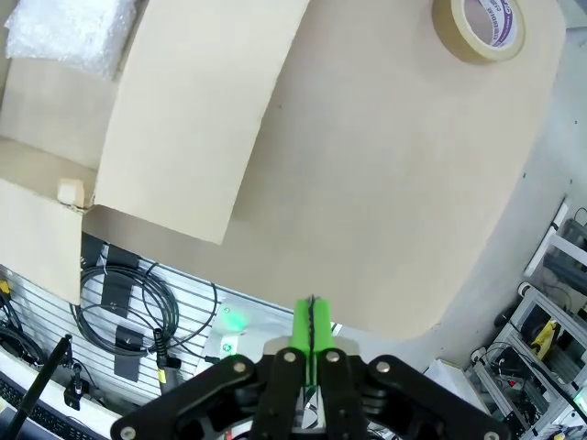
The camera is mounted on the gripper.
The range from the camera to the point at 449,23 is 0.280 meters.
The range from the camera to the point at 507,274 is 1.539 meters.
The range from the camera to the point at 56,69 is 0.295 meters.
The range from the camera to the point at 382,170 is 0.373 meters.
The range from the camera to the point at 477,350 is 1.736 meters.
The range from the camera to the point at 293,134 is 0.352 meters.
